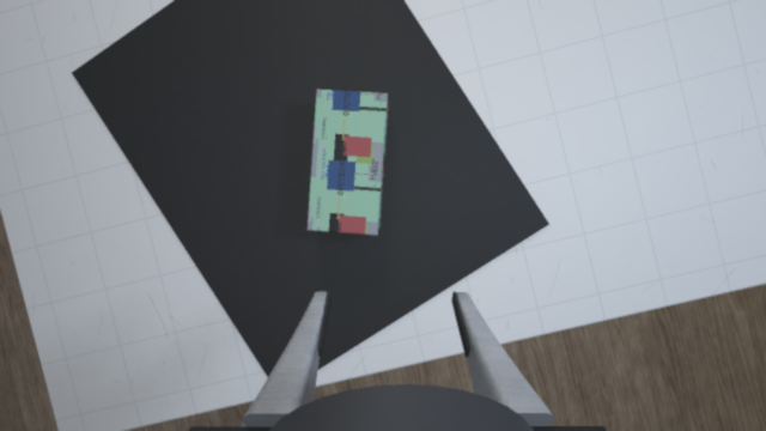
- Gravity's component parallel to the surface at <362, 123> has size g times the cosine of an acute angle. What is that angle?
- 90 deg
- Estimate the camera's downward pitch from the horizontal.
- 87 deg
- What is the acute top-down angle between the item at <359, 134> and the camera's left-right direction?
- 86 deg
